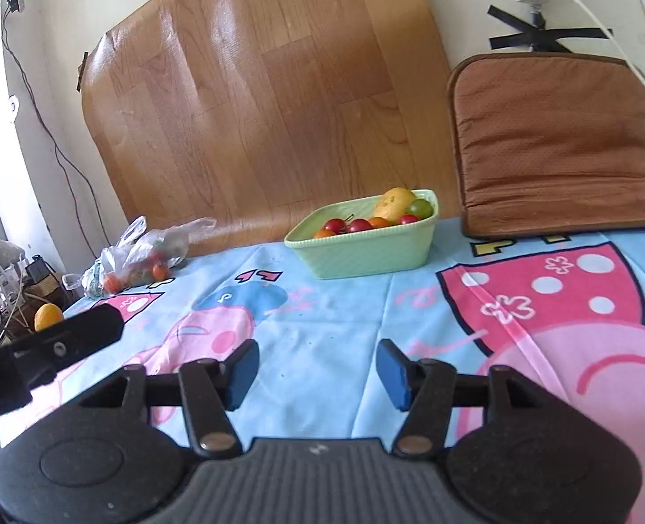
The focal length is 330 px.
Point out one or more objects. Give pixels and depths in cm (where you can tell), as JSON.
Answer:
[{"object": "cherry tomatoes", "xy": [361, 225]}, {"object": "green basket", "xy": [369, 253], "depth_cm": 33.4}]

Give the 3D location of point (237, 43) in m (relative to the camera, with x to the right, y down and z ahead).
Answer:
(-0.139, -0.361, 0.451)

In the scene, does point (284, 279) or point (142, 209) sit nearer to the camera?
point (284, 279)

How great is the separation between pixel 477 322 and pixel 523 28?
435 mm

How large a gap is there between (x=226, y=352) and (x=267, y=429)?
108mm

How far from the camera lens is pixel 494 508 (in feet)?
0.118

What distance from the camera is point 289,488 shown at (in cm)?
4.5

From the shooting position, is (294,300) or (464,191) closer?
(294,300)

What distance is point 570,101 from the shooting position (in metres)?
0.339

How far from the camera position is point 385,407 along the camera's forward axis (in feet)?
0.618

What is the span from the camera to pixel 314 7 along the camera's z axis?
39.1 centimetres

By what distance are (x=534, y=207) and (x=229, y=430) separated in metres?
0.452

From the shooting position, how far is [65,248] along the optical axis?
0.683 m

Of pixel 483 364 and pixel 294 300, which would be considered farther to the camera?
pixel 294 300

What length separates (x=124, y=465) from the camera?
0.043 m

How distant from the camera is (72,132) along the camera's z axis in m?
0.641

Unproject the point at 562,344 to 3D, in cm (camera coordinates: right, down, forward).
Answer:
(16.3, 5.5, 17.8)

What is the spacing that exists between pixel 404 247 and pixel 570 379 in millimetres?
206
